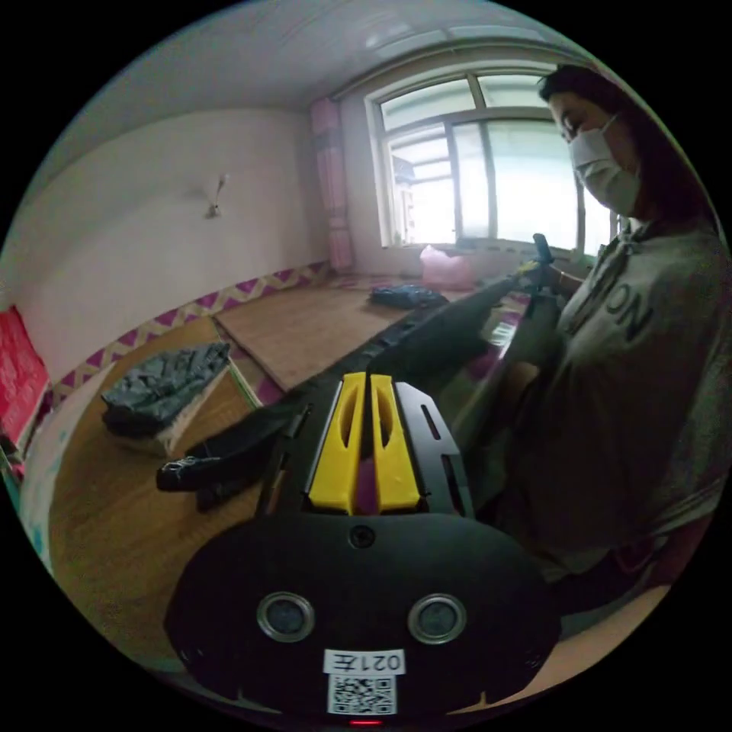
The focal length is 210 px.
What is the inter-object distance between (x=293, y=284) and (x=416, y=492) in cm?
245.4

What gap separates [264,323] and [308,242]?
1549 mm

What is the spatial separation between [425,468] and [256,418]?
42.1cm

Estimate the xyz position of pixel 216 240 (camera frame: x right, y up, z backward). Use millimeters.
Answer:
(-1347, 1169, -1415)

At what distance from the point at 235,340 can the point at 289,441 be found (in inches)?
40.92

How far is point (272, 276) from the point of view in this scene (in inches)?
76.88

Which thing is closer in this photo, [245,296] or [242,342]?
[242,342]

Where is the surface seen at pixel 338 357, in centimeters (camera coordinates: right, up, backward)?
(-8.9, 4.6, -64.0)

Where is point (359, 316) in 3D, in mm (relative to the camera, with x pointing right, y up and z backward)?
(-39, 257, -965)

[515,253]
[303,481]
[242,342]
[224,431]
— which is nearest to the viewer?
[303,481]

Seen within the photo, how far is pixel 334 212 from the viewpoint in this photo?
6.061 feet

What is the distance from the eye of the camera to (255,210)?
5.052 feet

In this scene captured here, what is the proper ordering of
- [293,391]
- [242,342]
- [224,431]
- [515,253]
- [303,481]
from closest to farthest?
[303,481], [224,431], [293,391], [242,342], [515,253]

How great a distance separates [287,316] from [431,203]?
5.239 ft

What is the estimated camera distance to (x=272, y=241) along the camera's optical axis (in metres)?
1.801

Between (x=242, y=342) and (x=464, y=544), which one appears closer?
(x=464, y=544)

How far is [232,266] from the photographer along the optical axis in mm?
1629

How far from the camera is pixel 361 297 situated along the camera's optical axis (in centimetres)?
128.5

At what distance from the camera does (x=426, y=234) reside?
169.0 cm

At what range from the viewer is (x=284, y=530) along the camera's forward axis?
0.151 feet

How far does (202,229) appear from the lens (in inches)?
50.51

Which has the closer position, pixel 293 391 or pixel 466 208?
pixel 293 391

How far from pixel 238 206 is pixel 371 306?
5.677 ft
